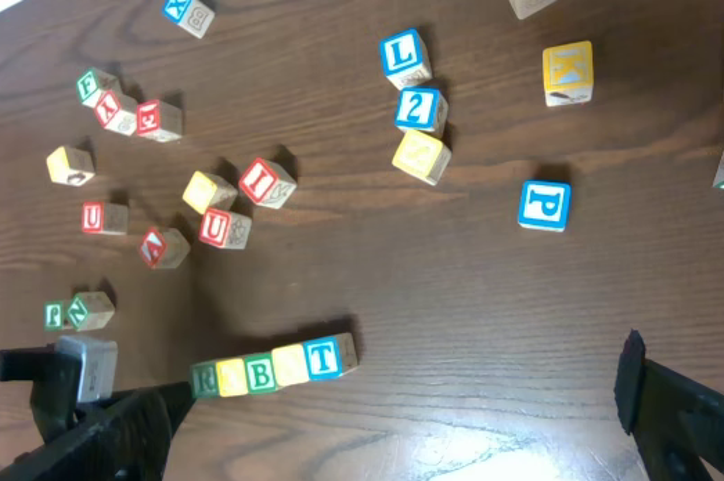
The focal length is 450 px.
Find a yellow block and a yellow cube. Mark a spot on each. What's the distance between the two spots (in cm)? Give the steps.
Yellow block: pixel (290, 357), depth: about 36.0 cm
Yellow cube: pixel (421, 158), depth: about 33.0 cm
Offset across the image: about 18.5 cm
Depth offset = 36.0 - 33.0 = 3.0 cm
Distance = sqrt(offset across the image^2 + depth offset^2) = sqrt(18.5^2 + 3.0^2) = 18.7 cm
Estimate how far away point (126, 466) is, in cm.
8.0
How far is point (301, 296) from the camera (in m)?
0.39
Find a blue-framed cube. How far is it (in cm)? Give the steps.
Pixel: (544, 206)
Edges: (520, 203), (567, 208)
Apparent span = sqrt((567 - 520)^2 + (208 - 203)^2) = 47 px
Actual span: about 2.9 cm
Depth = focal length * actual span / apparent span = 450 * 2.9 / 47 = 27.8 cm
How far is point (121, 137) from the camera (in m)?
0.49
